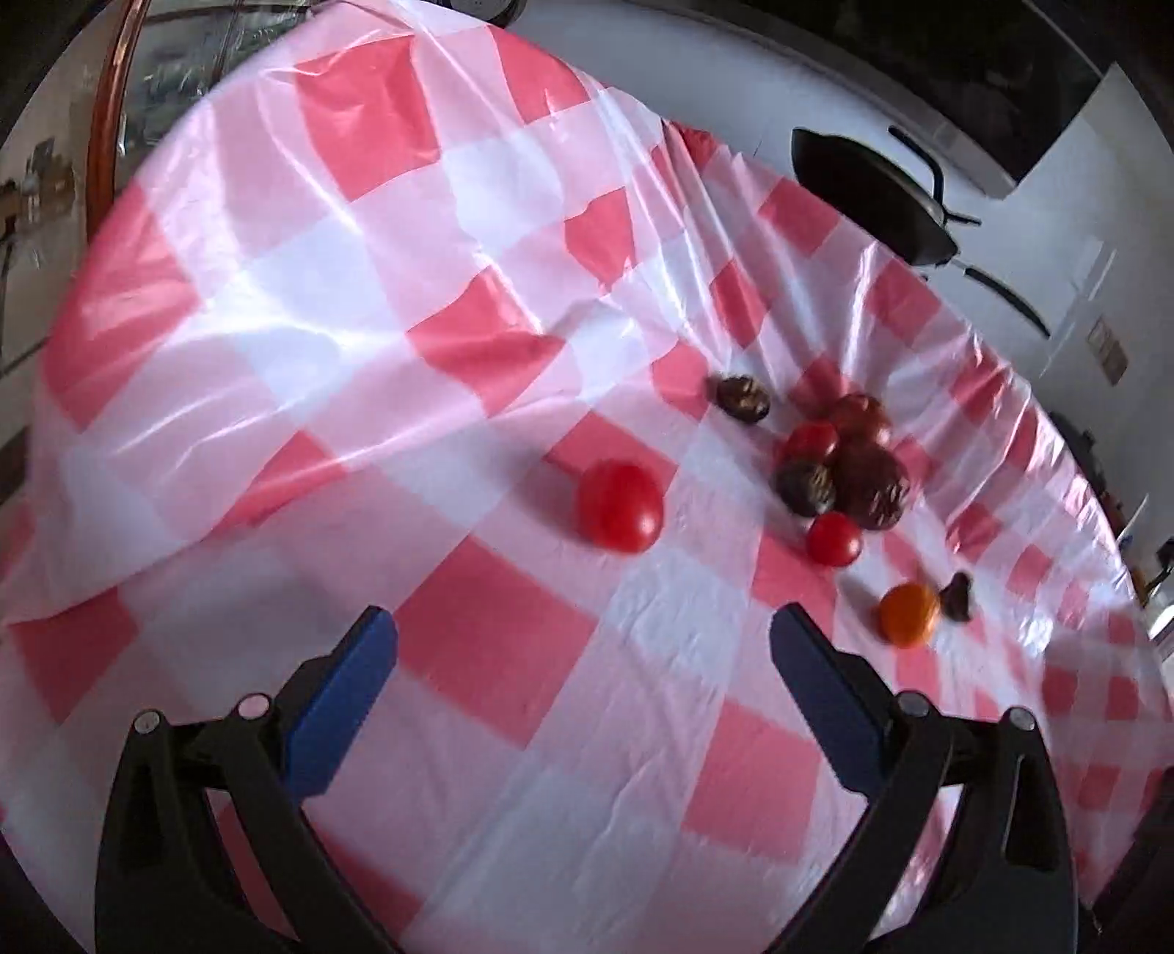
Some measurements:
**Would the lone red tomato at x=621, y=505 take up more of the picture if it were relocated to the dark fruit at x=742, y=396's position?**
no

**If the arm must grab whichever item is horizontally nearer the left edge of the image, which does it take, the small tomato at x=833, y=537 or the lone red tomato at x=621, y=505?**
the lone red tomato

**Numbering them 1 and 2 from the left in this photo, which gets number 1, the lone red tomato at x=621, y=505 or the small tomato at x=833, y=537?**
the lone red tomato

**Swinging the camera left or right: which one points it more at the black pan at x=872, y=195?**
right

